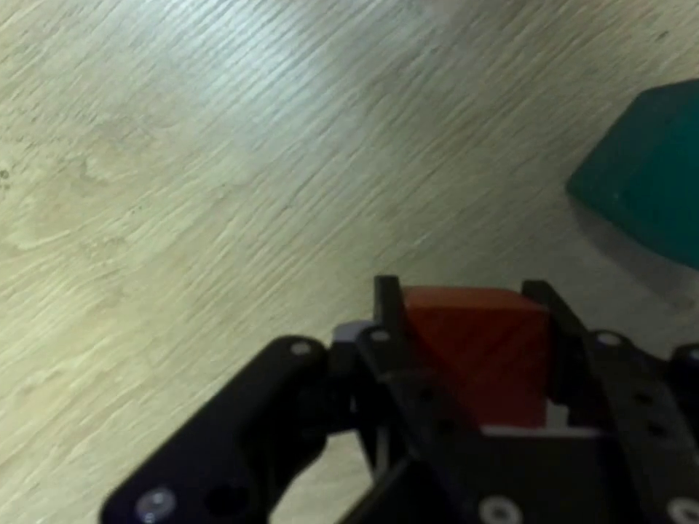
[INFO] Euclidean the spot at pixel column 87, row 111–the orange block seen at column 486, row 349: 19 centimeters
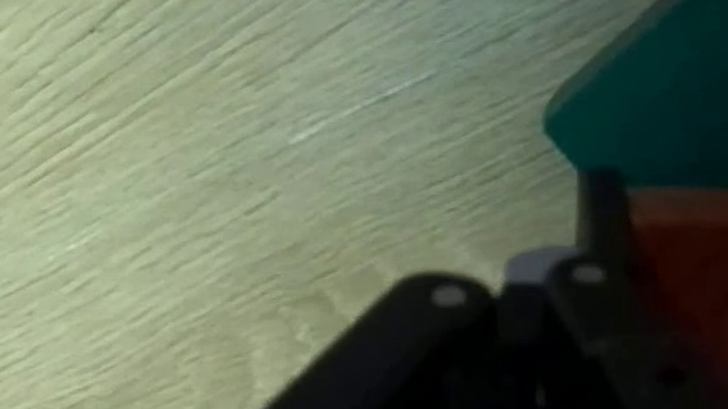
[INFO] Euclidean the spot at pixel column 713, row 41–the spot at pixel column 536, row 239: 8 centimeters
